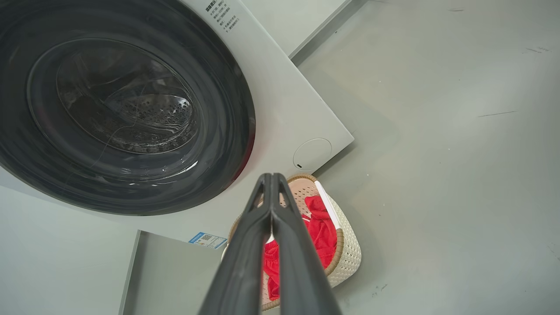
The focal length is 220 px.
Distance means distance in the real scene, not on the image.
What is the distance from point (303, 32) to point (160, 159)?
2.802 feet

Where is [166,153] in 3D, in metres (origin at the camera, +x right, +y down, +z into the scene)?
(-0.275, -0.052, 0.517)

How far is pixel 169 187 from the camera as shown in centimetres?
51.9

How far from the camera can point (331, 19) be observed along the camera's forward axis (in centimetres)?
97.2

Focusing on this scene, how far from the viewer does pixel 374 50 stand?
76.3 cm

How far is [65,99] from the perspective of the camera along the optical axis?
0.38 metres

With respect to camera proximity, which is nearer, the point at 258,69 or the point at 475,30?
the point at 258,69

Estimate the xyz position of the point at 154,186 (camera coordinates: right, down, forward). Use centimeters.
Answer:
(-30.5, 2.6, 52.0)

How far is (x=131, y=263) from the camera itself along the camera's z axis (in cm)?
102.4

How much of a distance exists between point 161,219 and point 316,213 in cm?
42.6

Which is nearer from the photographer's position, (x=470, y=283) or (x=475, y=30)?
(x=470, y=283)

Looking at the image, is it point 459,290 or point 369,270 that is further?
point 369,270

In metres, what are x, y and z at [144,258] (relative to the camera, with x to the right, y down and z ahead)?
(-0.705, 0.429, 1.106)

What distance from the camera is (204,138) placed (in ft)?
1.54

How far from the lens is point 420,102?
0.55 m

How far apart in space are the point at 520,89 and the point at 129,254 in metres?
1.46

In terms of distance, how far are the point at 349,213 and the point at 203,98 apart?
421 mm

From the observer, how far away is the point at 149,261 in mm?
1093

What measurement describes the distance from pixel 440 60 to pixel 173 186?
2.490ft

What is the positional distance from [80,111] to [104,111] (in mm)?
40

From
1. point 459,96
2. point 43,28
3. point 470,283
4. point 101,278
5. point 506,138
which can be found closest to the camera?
point 43,28

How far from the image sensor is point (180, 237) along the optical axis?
26.26 inches

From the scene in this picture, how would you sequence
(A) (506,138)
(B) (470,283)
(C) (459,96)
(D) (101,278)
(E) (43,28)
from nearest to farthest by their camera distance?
(E) (43,28)
(B) (470,283)
(A) (506,138)
(C) (459,96)
(D) (101,278)
